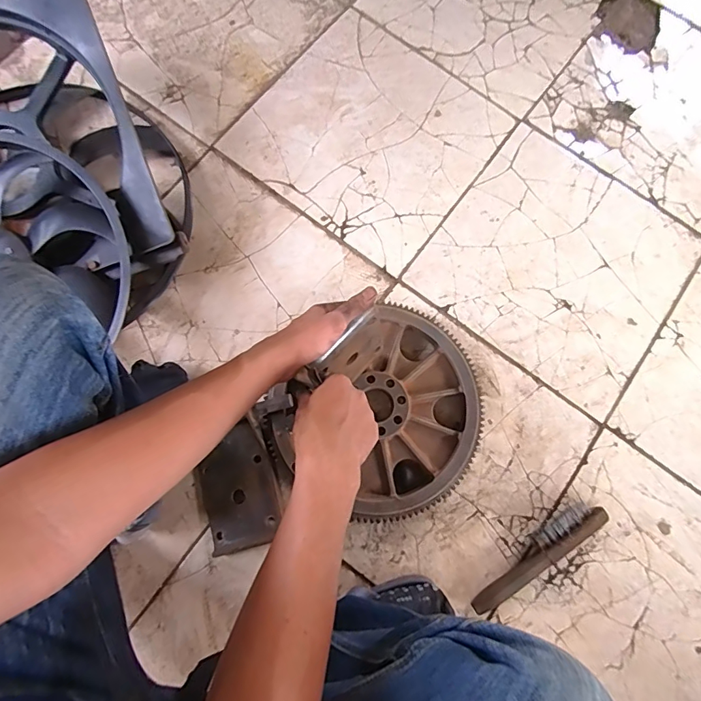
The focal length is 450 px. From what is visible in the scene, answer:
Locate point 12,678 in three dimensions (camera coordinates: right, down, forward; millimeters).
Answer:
(-224, 217, 299)

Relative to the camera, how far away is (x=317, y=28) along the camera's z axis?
86.3 centimetres

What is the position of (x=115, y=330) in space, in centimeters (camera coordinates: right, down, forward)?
(-32.0, -2.7, 61.4)

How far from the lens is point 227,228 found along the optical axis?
763 mm

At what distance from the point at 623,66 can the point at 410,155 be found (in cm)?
46.6

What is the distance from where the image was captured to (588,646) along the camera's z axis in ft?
2.117

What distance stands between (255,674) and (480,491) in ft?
1.582

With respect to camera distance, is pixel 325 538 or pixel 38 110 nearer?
pixel 325 538

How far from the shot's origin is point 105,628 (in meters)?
0.359

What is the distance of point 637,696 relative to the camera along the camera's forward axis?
635mm

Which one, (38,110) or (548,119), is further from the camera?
(548,119)

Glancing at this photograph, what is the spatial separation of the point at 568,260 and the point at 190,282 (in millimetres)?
642

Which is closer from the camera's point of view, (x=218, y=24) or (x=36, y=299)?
(x=36, y=299)

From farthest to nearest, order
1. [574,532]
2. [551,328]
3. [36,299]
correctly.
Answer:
1. [551,328]
2. [574,532]
3. [36,299]

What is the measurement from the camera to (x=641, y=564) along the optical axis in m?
0.678

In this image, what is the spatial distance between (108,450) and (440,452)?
0.480m

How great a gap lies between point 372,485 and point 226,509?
0.213 metres

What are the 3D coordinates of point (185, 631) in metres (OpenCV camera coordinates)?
(-0.227, 0.386, 0.619)

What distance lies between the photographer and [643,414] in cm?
72.2

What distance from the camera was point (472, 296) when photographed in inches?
29.79

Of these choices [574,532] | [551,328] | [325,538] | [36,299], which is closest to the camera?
[36,299]

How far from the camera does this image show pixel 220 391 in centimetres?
37.3

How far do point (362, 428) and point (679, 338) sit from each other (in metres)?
0.650
